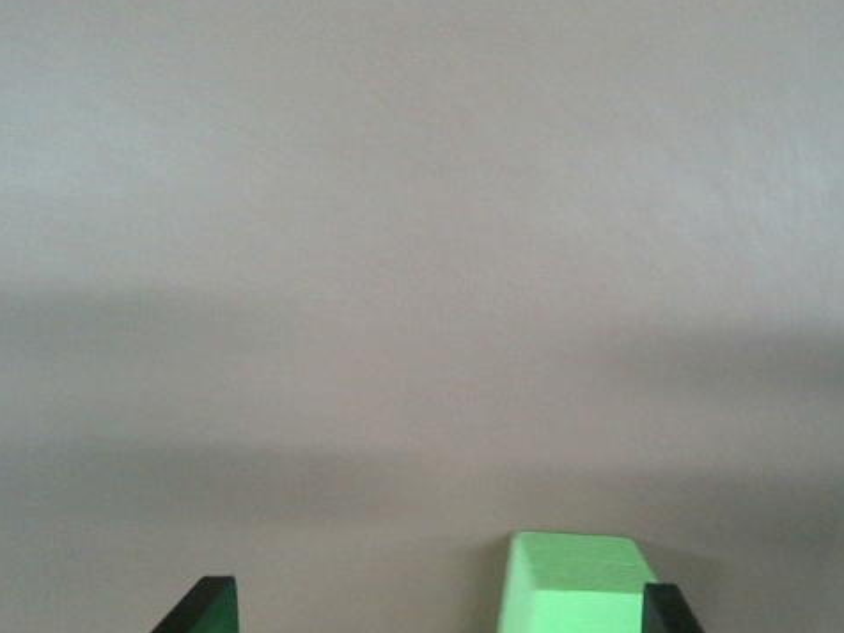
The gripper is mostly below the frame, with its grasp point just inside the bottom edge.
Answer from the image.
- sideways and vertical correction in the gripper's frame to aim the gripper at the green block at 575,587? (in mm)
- 48 mm to the right; 45 mm down
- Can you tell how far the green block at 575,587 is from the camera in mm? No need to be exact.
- approx. 286 mm
